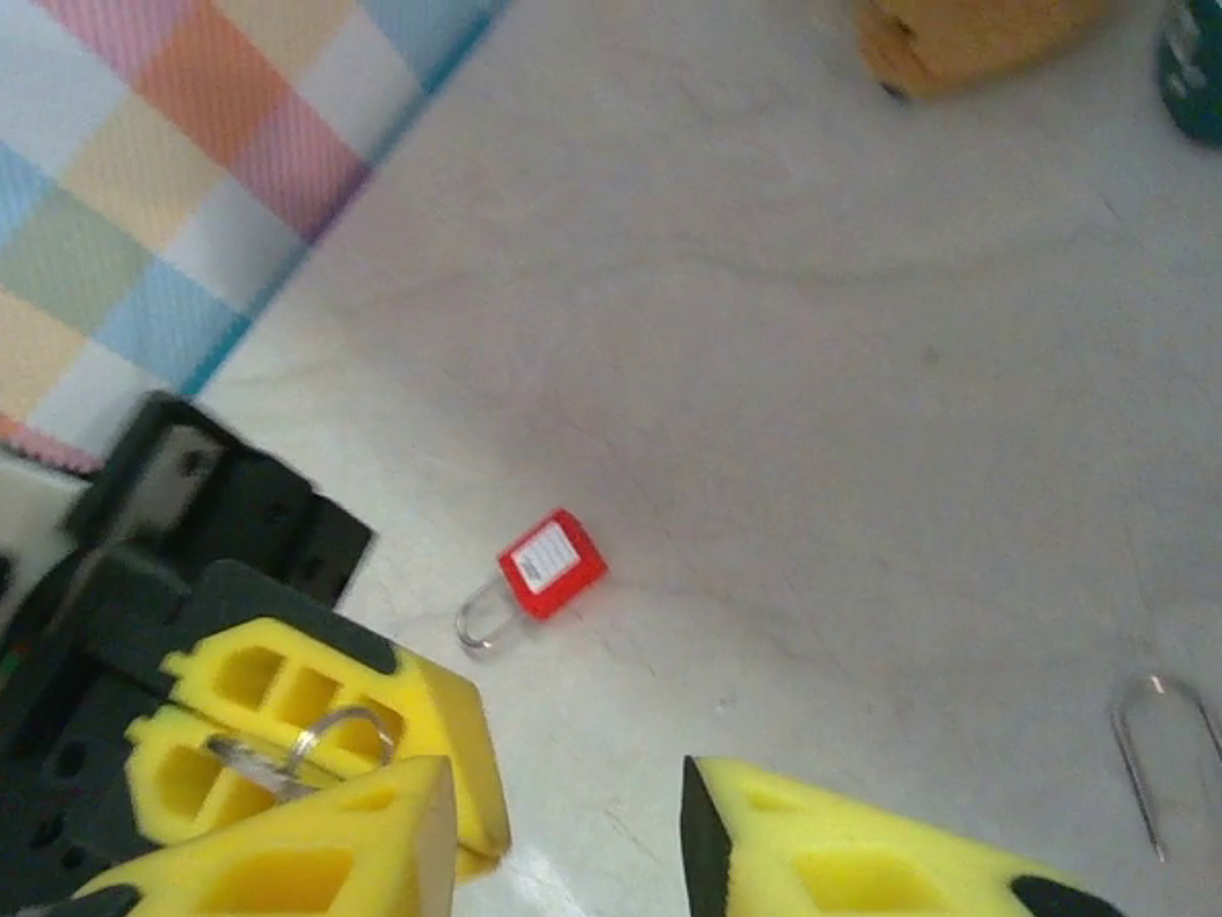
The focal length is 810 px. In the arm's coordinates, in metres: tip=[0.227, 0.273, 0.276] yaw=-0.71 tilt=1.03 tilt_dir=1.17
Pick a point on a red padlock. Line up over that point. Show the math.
Red padlock: at (554, 563)
Where the gripper would land: (883, 885)
Offset right in the picture ≈ -0.128 m
Offset up in the picture ≈ 0.150 m
Picture right, in the arm's axes = (cos(yaw), sin(yaw)) = (cos(-0.71), sin(-0.71)) = (0.758, -0.652)
Picture up, in the arm's axes = (-sin(yaw), cos(yaw)) = (0.652, 0.758)
Move = offset right × picture right + offset up × picture up = -0.128 × (0.758, -0.652) + 0.150 × (0.652, 0.758) = (0.001, 0.197) m
Goal = tip + move = (0.227, 0.273) + (0.001, 0.197) = (0.228, 0.470) m
Distance to move = √(0.001² + 0.197²) = 0.197 m
Already lined up (within 0.02 m)? 0.197 ≥ 0.02, so no
